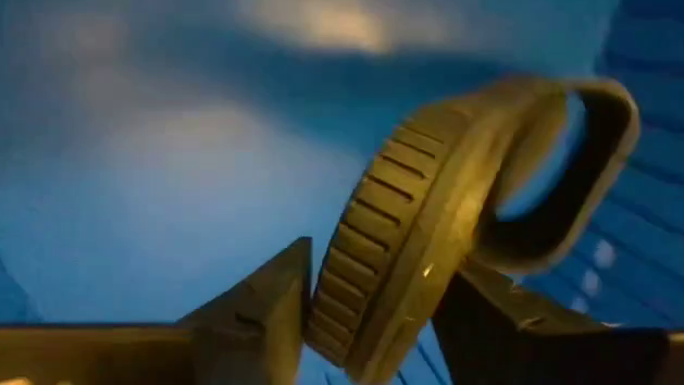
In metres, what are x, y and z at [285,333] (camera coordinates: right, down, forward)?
(-0.011, 0.027, 0.067)

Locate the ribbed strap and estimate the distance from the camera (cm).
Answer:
[410,246], 7.3 cm

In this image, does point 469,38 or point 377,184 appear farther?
point 469,38

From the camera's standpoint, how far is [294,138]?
0.683 feet

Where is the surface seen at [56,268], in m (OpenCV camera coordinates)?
(-0.158, 0.042, 0.192)

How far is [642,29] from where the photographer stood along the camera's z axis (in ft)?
0.79

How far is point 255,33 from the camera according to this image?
17.3 cm

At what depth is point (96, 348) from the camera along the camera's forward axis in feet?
0.11

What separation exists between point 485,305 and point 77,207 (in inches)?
7.88

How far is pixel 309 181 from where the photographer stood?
22.6 centimetres

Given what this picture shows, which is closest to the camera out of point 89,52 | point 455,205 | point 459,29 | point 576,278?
point 455,205

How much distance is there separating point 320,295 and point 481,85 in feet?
0.69

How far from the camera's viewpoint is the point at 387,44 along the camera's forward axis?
0.20m

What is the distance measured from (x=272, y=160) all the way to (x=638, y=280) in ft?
0.97

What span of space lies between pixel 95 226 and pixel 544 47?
11.89 inches

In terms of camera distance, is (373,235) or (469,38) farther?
(469,38)

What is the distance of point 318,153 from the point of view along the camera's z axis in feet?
0.72

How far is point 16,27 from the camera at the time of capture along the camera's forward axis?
0.14 meters
